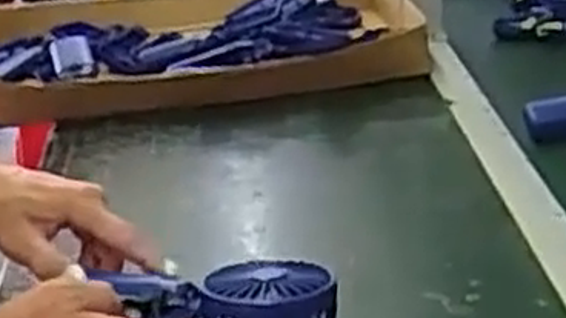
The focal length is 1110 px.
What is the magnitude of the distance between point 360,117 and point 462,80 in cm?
14.9

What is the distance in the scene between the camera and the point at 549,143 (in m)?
0.991

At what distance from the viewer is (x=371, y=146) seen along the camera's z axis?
1.012 metres

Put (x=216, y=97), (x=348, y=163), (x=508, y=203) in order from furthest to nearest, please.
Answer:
(x=216, y=97) → (x=348, y=163) → (x=508, y=203)

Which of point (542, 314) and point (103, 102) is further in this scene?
point (103, 102)

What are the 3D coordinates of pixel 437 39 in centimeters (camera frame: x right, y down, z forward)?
(18.0, -14.0, 127.8)

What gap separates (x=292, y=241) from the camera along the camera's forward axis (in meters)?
0.889

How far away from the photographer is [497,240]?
32.53 inches

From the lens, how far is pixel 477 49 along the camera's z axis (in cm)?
129.7

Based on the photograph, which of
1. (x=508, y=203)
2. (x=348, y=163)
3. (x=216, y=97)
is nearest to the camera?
(x=508, y=203)

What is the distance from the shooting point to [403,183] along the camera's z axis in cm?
94.8

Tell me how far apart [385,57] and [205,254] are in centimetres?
36.6

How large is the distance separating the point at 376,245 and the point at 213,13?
609 mm

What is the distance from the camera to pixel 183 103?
1110 mm

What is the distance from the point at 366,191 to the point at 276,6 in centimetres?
45.0

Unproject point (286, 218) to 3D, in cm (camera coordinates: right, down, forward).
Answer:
(0.4, 4.9, 90.9)

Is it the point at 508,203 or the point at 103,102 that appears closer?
the point at 508,203

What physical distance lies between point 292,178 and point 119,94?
243 millimetres

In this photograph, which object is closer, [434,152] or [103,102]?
[434,152]

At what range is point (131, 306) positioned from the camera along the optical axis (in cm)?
73.2

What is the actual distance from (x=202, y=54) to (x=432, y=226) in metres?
0.372

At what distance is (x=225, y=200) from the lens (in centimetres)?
95.2

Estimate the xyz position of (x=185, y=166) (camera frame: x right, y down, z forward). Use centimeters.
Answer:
(-8.8, 0.7, 102.3)
